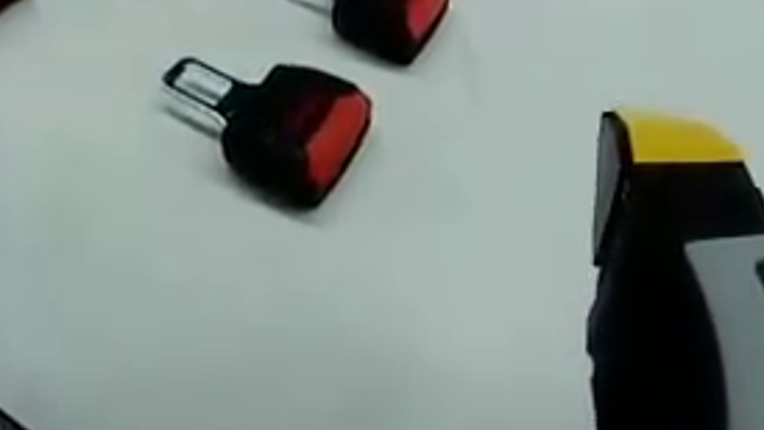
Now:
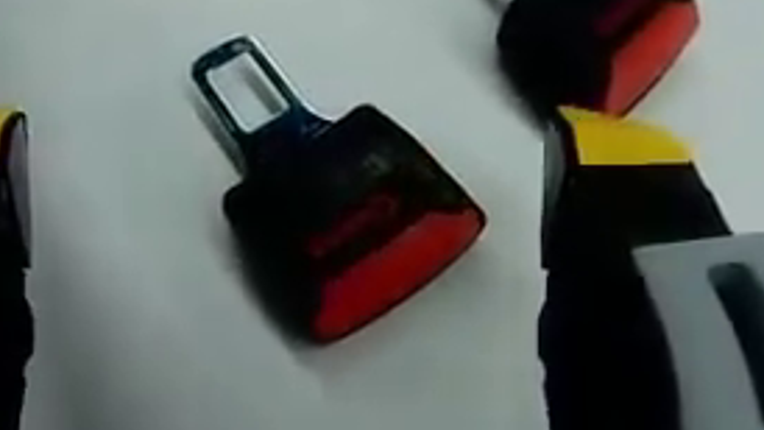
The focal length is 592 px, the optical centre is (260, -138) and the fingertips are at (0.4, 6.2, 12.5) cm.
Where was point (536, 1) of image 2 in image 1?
out of view
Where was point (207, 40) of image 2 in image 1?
[162, 67]
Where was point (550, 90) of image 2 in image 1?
[377, 42]
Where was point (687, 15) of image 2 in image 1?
out of view
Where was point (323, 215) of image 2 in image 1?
[284, 116]
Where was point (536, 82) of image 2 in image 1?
[364, 39]
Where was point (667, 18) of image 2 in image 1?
out of view
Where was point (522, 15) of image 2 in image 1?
[345, 3]
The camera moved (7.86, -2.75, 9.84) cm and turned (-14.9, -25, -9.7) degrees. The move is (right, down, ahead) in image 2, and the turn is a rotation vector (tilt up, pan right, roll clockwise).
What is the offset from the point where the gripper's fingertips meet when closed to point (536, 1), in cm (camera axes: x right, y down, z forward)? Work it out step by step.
In image 1: out of view, so can't triangulate
Depth by eye ≈ 15.0 cm
Right of the camera ≈ 7.7 cm
Down from the camera ≈ 3.9 cm
Offset = (right, down, depth) − fingertips = (7.7, 3.9, 15.0) − (0.4, 6.2, 12.5) = (7.3, -2.3, 2.5) cm
Would closing now pinch that exact spot? no
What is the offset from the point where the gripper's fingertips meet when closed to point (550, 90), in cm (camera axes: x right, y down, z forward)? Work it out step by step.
In image 1: (377, 42)
Lens distortion: too large to triangulate
Depth by eye ≈ 14.3 cm
Right of the camera ≈ 8.1 cm
Down from the camera ≈ 6.4 cm
Offset = (right, down, depth) − fingertips = (8.1, 6.4, 14.3) − (0.4, 6.2, 12.5) = (7.7, 0.2, 1.8) cm
Would closing now pinch that exact spot? no
